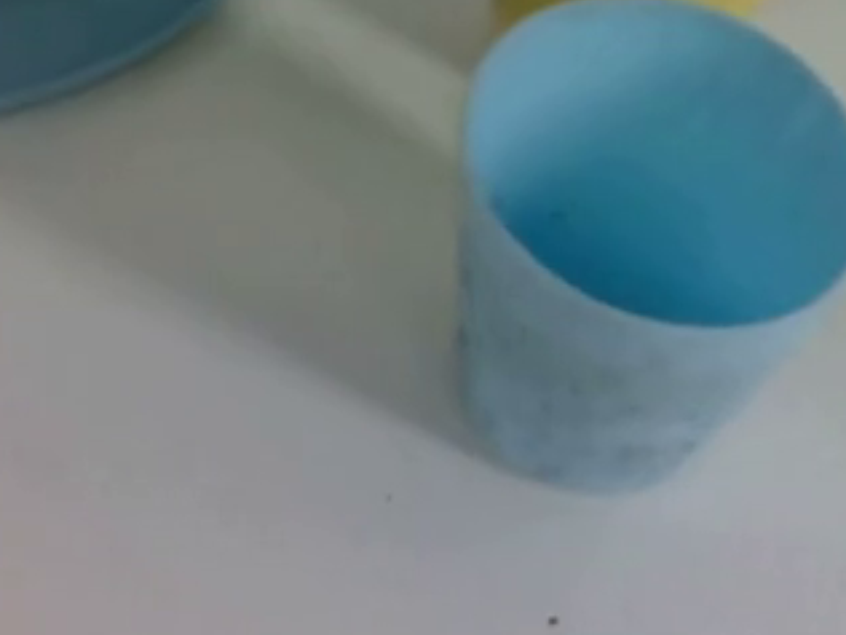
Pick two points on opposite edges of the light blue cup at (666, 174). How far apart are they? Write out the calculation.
Physical span ≈ 9.6 cm
Edges: (666, 1), (666, 472)
Apparent span = 472 - 1 = 471 px
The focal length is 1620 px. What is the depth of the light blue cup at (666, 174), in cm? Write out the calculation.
Distance = focal length × physical span / apparent span = 1620 × 9.6 / 471 = 33.0 cm
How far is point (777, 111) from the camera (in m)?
0.325
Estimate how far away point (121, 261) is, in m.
0.359
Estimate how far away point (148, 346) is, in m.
0.348
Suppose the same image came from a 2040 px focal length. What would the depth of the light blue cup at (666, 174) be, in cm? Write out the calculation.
Distance = focal length × physical span / apparent span = 2040 × 9.6 / 471 = 41.6 cm
